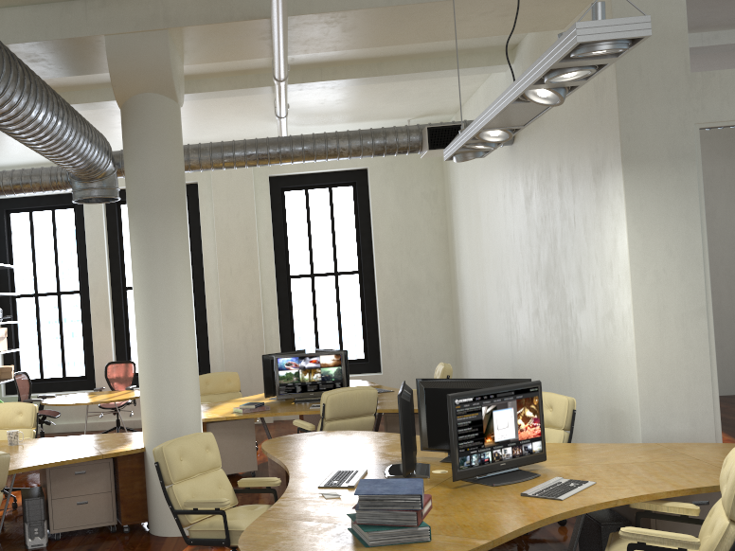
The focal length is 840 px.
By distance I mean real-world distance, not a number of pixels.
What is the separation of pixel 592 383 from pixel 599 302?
77cm

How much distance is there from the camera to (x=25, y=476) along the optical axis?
373 inches

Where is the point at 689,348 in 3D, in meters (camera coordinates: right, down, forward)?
(2.38, 0.56, 6.91)

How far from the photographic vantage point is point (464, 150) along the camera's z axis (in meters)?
6.28

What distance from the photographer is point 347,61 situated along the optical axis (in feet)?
30.4

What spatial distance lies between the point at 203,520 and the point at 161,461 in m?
0.48

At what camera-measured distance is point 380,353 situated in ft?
45.1

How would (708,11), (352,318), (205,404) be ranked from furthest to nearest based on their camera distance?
1. (352,318)
2. (205,404)
3. (708,11)

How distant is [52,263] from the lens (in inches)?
738

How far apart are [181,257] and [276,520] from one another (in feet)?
10.2

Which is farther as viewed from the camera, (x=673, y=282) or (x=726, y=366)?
(x=726, y=366)

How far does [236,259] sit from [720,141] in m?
7.64

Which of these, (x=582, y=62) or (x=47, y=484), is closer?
(x=582, y=62)

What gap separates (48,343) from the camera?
18582mm

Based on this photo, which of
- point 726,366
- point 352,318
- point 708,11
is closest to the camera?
point 708,11

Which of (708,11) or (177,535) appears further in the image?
(708,11)

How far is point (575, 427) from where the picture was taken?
8.32 meters

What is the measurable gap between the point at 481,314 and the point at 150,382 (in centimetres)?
601

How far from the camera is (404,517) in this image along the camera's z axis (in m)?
3.95

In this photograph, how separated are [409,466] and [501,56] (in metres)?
5.76

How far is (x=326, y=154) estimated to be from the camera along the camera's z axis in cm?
953

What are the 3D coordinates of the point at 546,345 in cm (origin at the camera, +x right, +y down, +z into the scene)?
(179, 72, 903)

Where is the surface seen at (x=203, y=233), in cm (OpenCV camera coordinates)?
(-264, -69, 1341)
